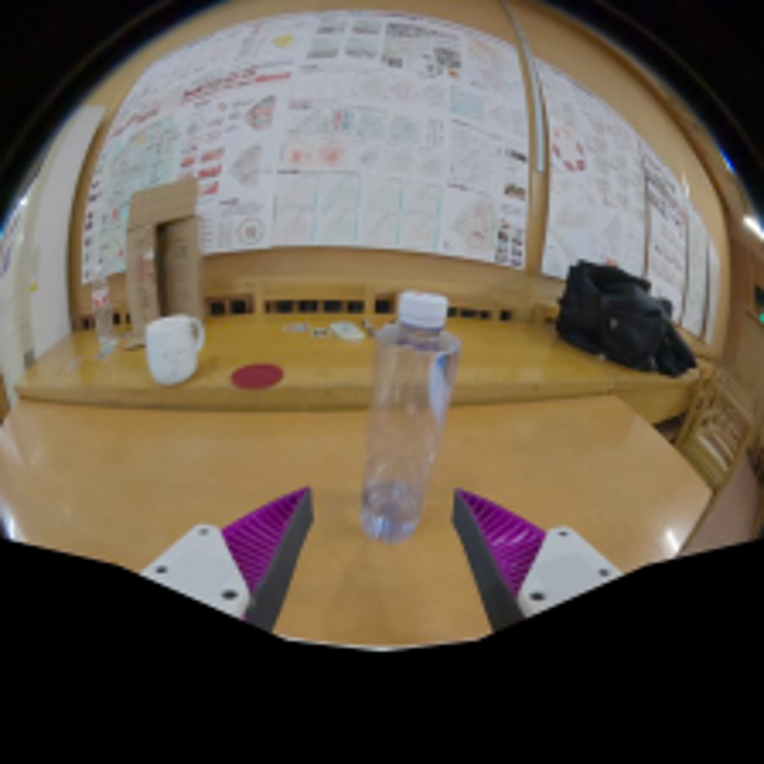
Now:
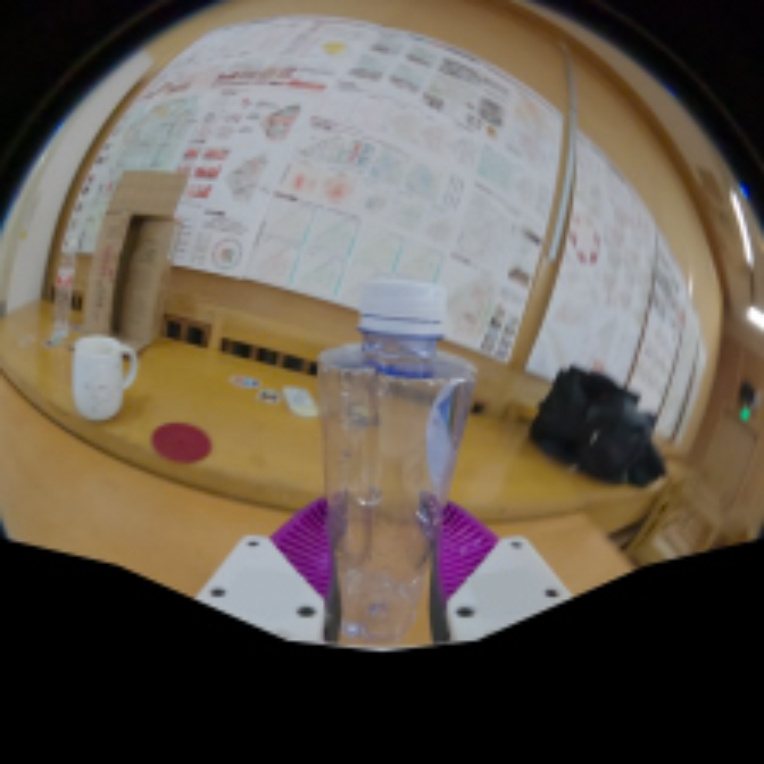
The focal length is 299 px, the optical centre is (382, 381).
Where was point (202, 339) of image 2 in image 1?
[246, 307]
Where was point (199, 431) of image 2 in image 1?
[269, 365]
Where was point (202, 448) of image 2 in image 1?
[276, 375]
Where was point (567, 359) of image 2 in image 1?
[577, 257]
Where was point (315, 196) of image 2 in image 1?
[314, 164]
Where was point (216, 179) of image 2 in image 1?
[220, 174]
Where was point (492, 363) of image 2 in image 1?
[509, 272]
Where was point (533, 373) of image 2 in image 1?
[549, 275]
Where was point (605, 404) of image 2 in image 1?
[616, 291]
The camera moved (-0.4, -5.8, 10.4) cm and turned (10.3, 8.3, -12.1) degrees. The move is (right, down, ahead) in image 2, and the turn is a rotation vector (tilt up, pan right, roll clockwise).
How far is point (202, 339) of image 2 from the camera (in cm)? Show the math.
In image 1: (246, 307)
Lens distortion: too large to triangulate
Depth: about 70.9 cm
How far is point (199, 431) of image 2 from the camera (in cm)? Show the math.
In image 1: (269, 365)
Lens distortion: too large to triangulate
Depth: about 35.7 cm
